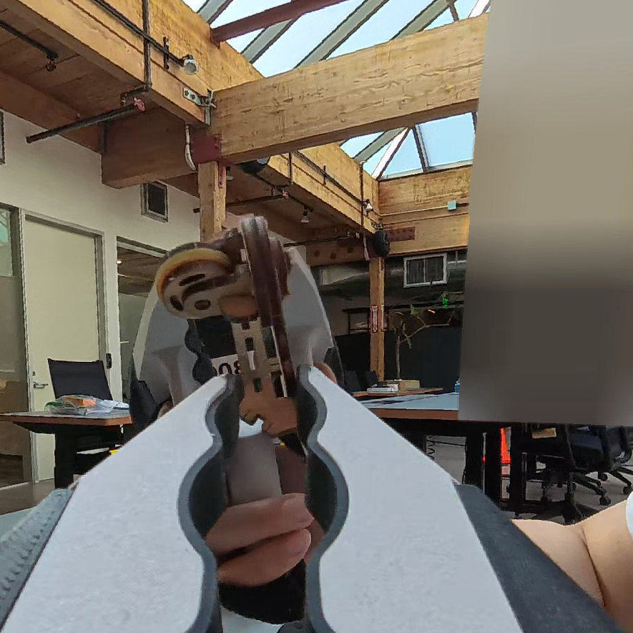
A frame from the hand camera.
From where the picture was taken, the wooden assembly located at (243, 294) is about 148 millimeters away.
From where the picture was taken, point (309, 571) is about 74 millimeters away.
From where the picture was taken, point (155, 362) is about 204 millimeters away.
From where the picture was taken, point (462, 87) is about 4601 millimeters away.
From where the picture was taken, point (311, 531) is about 246 millimeters away.
From where the picture was taken, point (197, 435) is about 104 millimeters away.
In the real scene, the wooden assembly located at (243, 294) and point (311, 531) are separated by 142 millimeters, point to point.
As the crow flies, point (607, 481) to point (462, 87) is 3187 millimeters.
